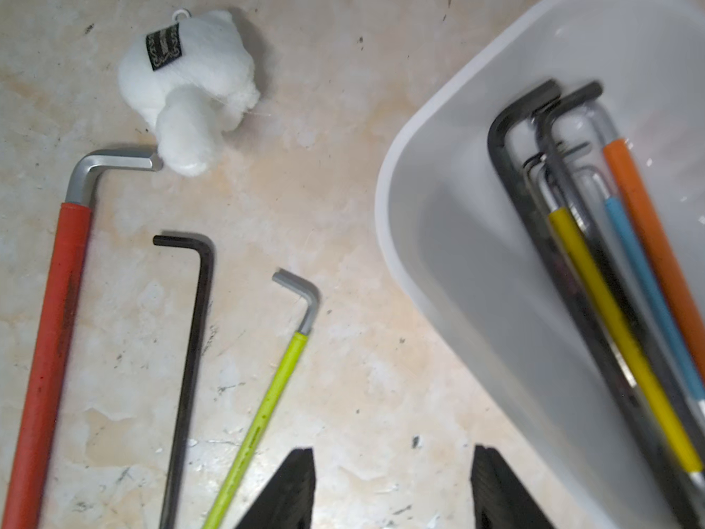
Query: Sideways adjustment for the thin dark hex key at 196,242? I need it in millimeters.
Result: left 108
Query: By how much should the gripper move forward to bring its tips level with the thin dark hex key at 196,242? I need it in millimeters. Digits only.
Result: 131
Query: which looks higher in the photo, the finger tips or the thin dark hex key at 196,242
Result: the thin dark hex key at 196,242
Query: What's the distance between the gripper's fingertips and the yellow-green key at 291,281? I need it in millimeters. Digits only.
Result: 129
